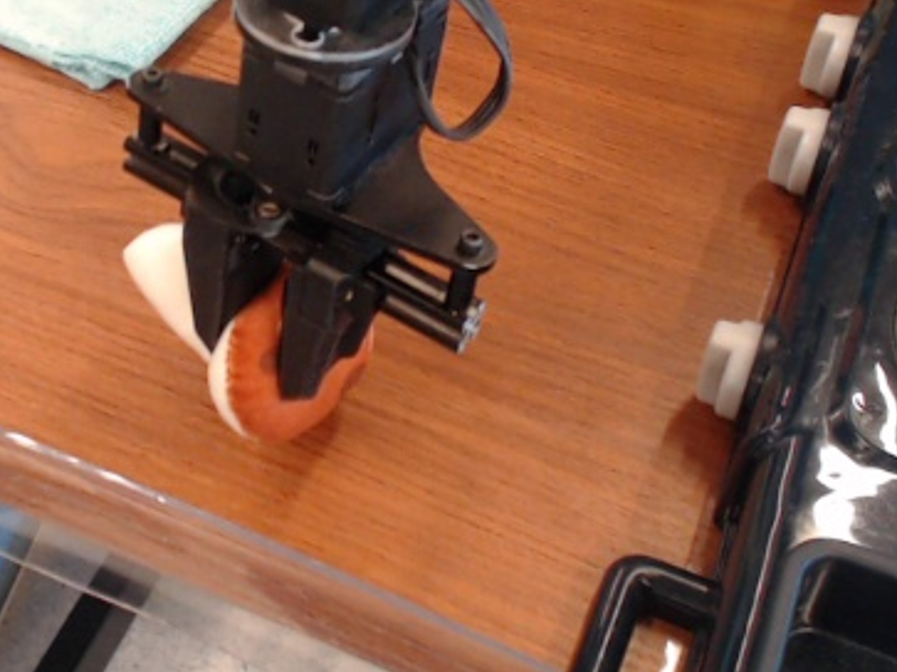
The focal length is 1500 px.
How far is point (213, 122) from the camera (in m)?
0.359
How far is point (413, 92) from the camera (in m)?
0.356
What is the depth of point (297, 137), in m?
0.334
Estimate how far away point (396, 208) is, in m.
0.343
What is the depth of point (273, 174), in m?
0.345
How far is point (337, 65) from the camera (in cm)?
31.1
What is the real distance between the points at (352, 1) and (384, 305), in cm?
8.3
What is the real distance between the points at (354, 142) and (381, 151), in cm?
1.9
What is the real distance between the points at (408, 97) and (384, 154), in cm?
1.5
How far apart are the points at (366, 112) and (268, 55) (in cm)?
3.2
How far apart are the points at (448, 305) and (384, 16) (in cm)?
7.1
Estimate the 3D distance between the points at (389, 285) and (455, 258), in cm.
2.4
